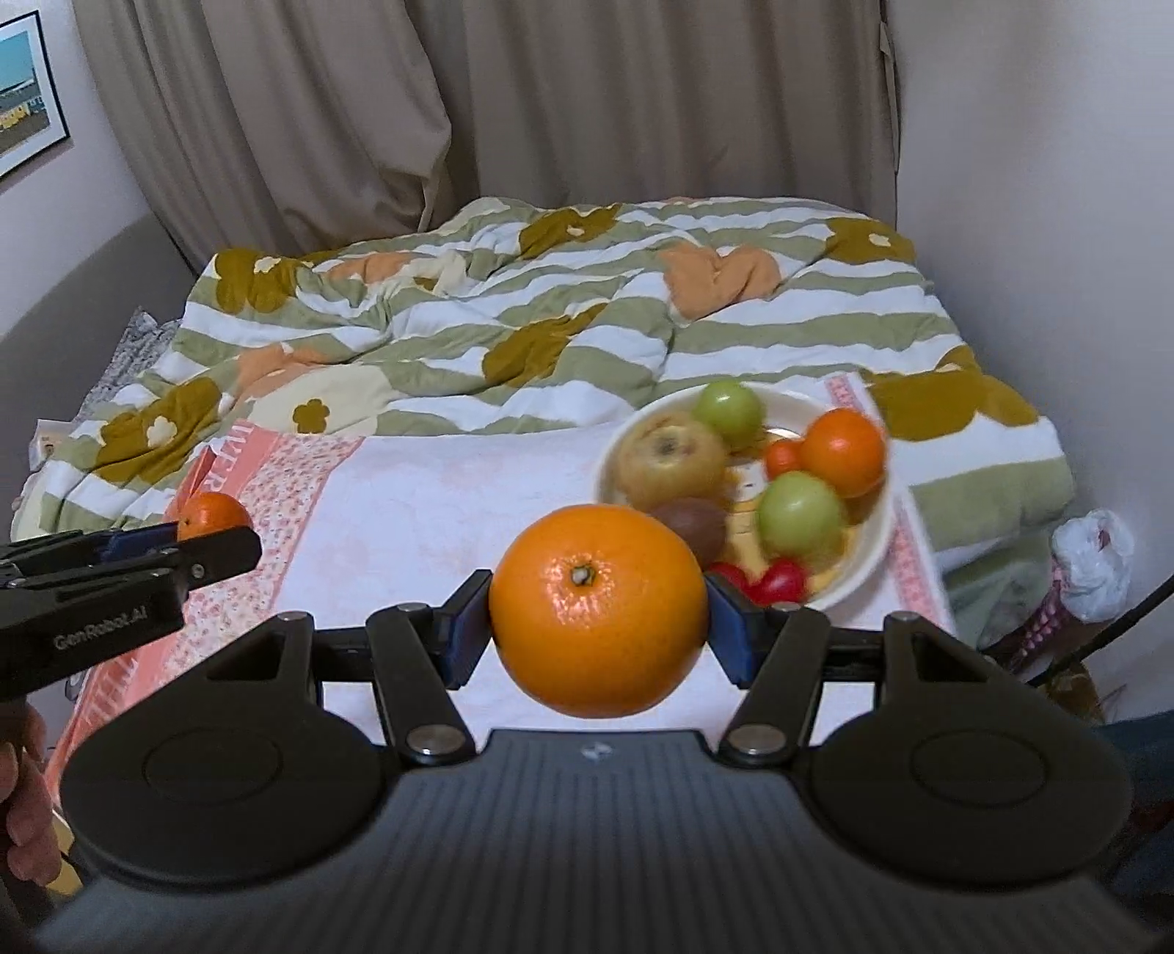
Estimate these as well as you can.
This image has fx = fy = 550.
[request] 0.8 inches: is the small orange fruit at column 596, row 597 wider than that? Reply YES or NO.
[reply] YES
